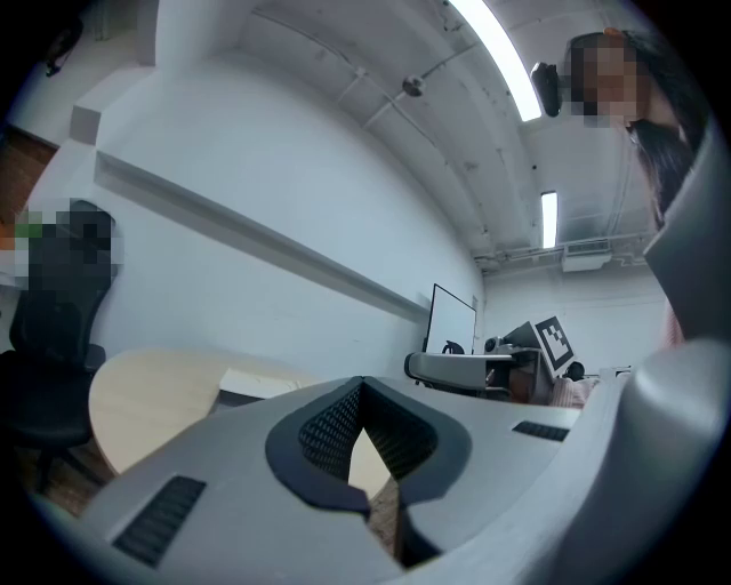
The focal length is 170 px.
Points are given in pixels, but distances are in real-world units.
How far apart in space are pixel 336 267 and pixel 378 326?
65.0cm

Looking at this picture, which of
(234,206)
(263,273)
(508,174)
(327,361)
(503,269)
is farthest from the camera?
(503,269)

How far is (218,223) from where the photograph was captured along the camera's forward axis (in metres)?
0.78

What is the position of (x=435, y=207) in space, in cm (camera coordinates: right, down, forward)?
(97.3, -113.3, 215.7)

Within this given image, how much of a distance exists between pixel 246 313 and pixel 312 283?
0.46 m

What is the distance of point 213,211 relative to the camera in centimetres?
73.9

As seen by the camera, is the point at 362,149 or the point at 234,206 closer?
the point at 234,206

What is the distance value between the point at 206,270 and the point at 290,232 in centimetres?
52.5

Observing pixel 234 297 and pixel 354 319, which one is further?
pixel 354 319

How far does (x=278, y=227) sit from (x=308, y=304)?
0.52 m

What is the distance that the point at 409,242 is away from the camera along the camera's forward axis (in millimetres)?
1664

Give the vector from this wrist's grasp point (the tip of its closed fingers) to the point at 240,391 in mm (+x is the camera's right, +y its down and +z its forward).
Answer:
(-319, 202, 227)

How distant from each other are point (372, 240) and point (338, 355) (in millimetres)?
935

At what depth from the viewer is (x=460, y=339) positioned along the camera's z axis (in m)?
1.82

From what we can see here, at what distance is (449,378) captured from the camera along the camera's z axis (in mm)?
145

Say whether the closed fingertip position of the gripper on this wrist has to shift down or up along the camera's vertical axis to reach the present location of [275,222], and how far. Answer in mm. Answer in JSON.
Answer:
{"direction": "up", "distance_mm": 433}

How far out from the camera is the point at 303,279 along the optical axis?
111.1 cm

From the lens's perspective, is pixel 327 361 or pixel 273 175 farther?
pixel 327 361

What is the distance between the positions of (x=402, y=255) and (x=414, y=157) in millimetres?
1266

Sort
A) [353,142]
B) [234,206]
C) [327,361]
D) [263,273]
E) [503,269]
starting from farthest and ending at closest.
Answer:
[503,269]
[353,142]
[327,361]
[263,273]
[234,206]

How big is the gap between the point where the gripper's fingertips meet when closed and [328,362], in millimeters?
1202

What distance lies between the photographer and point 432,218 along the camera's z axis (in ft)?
6.72

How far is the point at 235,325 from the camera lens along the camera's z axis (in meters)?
0.83

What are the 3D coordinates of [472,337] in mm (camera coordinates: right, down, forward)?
(1409, 640, 2018)

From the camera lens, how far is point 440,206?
7.380ft

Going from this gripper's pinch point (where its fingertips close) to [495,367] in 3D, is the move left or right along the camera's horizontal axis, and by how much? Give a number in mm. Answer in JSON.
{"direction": "right", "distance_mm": 119}

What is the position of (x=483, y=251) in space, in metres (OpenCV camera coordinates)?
(2.215, -0.698, 2.824)
